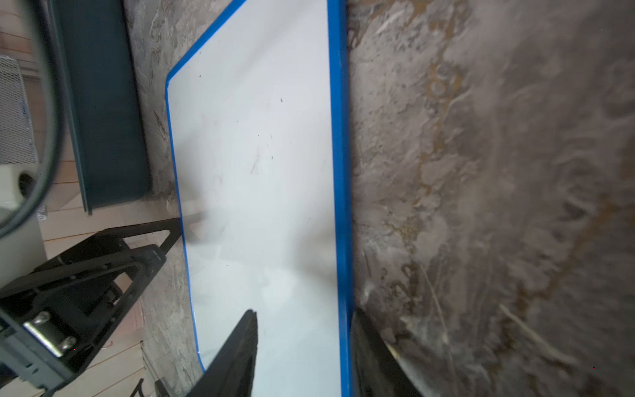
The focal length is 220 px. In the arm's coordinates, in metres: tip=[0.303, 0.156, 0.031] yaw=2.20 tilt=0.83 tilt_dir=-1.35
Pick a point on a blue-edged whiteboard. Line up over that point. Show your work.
Blue-edged whiteboard: at (256, 87)
Where the gripper would land: (331, 303)
Error right in the picture: about -0.050 m
Error up in the picture: about 0.099 m
Picture right, in the arm's axes = (cos(yaw), sin(yaw)) = (cos(2.20), sin(2.20)) = (-0.589, 0.808)
Picture up, in the arm's axes = (-sin(yaw), cos(yaw)) = (-0.808, -0.589)
Move = error right * picture right + error up * picture up = -0.050 * (-0.589, 0.808) + 0.099 * (-0.808, -0.589) = (-0.051, -0.099) m
Target = tip + move = (0.303, 0.156) + (-0.051, -0.099) = (0.252, 0.057) m
Distance to move = sqrt((-0.051)^2 + (-0.099)^2) = 0.111 m
Lined up to begin with (within 0.02 m)? 0.111 >= 0.02, so no
